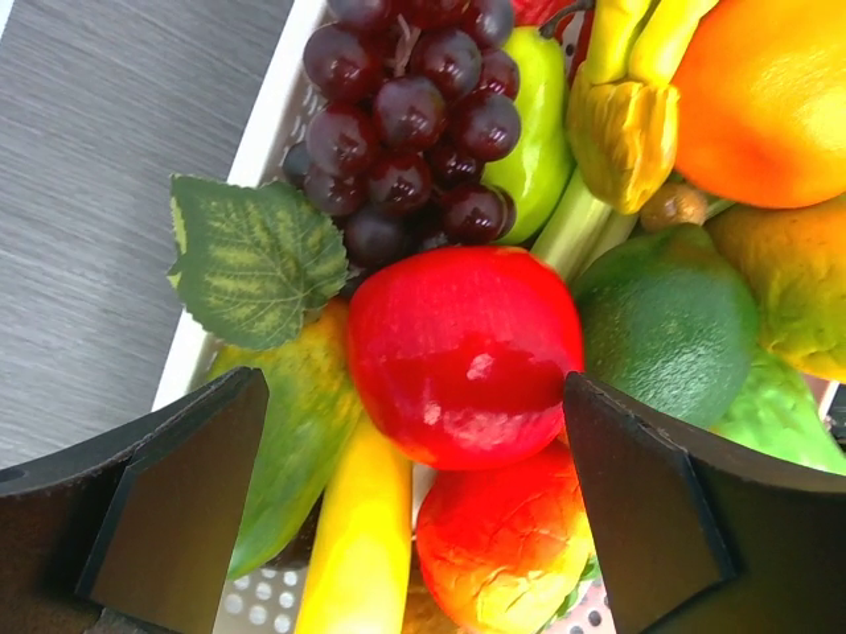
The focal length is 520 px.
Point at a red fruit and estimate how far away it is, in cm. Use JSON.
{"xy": [465, 336], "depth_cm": 14.5}
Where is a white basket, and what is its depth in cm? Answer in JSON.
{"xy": [259, 604], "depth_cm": 22.5}
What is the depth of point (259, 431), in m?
0.146
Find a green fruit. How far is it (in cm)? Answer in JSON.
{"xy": [668, 313], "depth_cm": 16.4}
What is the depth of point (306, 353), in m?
0.172
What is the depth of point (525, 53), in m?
0.173
